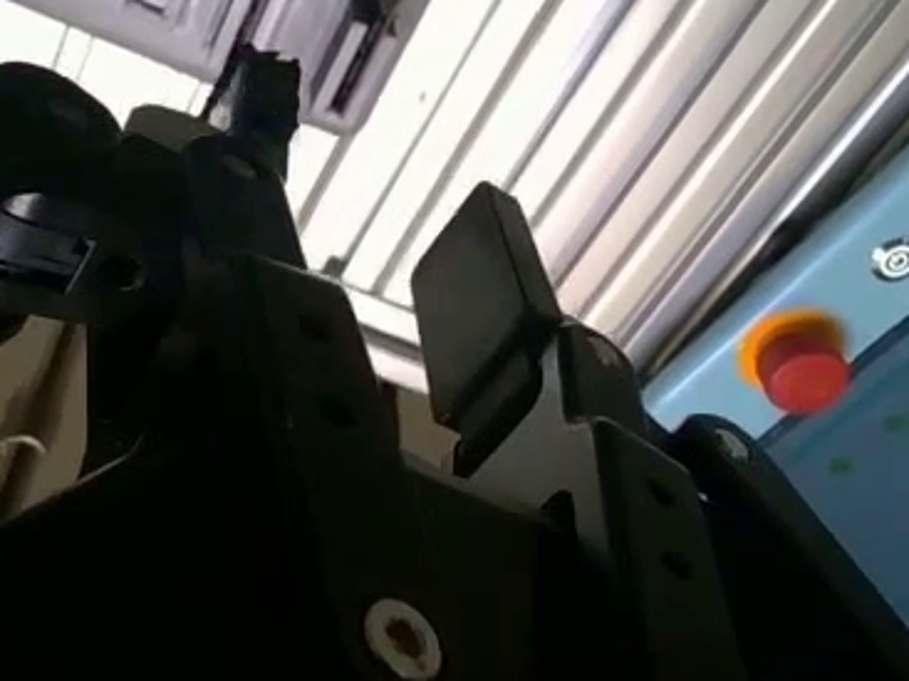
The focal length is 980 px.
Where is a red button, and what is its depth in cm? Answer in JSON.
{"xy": [803, 375], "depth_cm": 34.0}
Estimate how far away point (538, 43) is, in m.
0.333
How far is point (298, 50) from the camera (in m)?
0.325
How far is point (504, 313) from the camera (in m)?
0.127
